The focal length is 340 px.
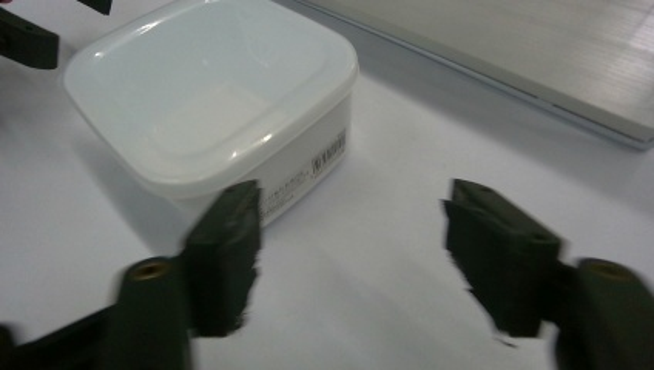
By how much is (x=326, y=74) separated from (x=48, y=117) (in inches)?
8.64

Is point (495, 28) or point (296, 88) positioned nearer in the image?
point (296, 88)

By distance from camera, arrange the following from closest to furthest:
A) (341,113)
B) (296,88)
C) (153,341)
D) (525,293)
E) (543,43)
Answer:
1. (153,341)
2. (525,293)
3. (296,88)
4. (341,113)
5. (543,43)

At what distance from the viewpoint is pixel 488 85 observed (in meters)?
0.231

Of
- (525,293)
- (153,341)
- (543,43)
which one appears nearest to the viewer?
(153,341)

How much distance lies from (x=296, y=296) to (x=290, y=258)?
0.065 ft

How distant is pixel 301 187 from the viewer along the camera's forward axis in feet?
0.580

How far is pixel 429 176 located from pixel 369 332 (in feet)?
0.302

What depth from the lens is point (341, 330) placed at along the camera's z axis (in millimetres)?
151

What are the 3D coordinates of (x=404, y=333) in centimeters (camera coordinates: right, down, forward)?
(3.5, 6.6, 14.8)

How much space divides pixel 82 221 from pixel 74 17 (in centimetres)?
24.1

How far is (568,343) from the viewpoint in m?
0.064

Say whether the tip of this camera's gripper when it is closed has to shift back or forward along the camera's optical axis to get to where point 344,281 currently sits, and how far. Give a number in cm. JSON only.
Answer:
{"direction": "forward", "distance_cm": 5.1}

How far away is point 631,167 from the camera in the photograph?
18.7 cm

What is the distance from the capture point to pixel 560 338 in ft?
0.219

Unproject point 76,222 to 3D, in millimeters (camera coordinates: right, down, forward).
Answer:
(-142, 22, 190)

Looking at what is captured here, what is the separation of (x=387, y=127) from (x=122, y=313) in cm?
18.6

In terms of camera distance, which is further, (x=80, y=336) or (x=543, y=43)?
(x=543, y=43)

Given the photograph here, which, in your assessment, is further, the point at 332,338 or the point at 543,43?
the point at 543,43

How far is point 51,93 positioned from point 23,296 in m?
0.163

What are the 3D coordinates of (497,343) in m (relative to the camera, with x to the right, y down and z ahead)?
(0.074, 0.068, 0.143)

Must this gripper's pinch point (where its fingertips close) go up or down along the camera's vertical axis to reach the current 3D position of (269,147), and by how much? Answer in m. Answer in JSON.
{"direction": "up", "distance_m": 0.021}

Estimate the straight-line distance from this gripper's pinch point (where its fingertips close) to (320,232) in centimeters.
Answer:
6.9

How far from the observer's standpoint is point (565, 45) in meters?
0.226

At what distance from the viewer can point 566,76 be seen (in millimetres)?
210

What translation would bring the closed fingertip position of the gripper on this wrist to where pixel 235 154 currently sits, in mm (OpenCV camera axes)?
(-43, -18, 12)

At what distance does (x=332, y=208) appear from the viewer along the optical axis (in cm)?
18.5
